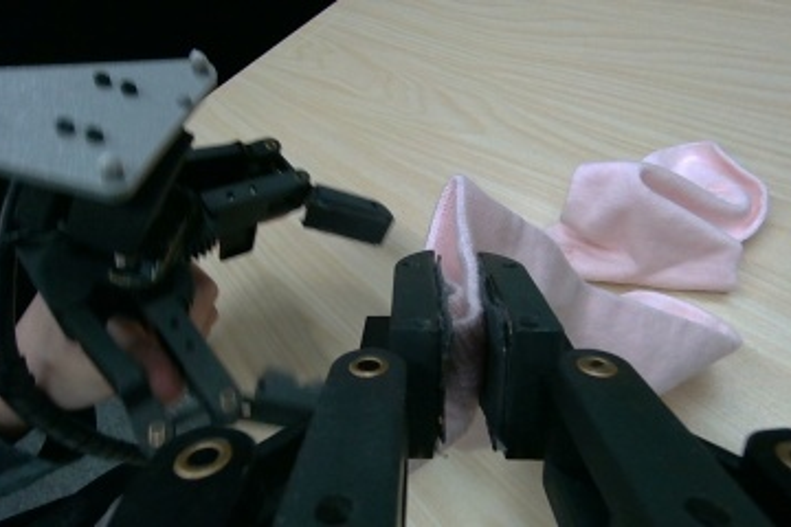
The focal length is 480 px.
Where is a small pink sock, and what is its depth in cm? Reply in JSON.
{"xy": [662, 214], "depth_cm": 20.0}
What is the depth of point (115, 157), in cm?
12.6
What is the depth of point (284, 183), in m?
0.204
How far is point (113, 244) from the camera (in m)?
0.151
